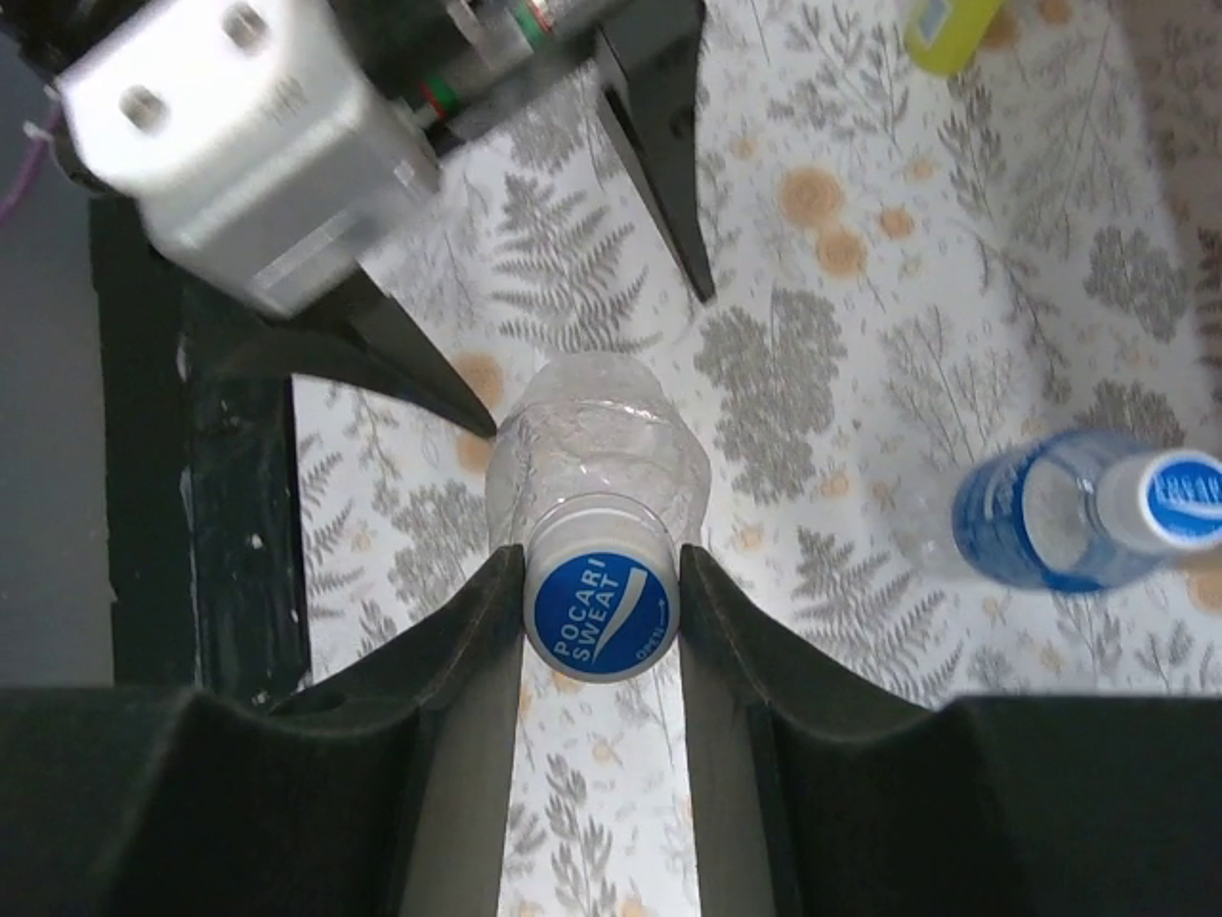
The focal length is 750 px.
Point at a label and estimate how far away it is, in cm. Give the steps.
Position in the image: (600, 616)
Endpoints: (543, 584), (660, 642)
Size in the image = √((660 − 543)² + (642 − 584)²) = 131 px
True size ≈ 2.5 cm
Distance = focal length × true size ÷ size in the image = 750 × 2.5 ÷ 131 = 14.3 cm
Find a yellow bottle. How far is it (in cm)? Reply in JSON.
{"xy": [944, 29], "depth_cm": 43.1}
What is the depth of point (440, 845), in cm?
7.3
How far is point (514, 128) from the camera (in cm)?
48.1
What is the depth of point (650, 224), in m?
0.47
